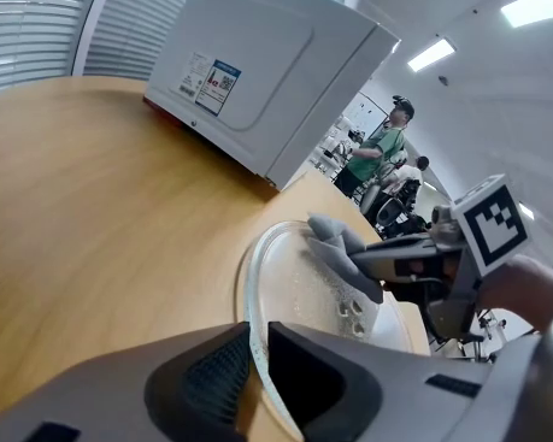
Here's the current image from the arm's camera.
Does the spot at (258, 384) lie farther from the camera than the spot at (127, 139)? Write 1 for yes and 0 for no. 0
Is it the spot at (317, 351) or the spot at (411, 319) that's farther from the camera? the spot at (411, 319)
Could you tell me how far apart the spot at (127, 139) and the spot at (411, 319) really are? 56.0cm
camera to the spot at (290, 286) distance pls 16.2cm
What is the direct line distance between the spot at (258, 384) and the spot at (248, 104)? 28.3cm
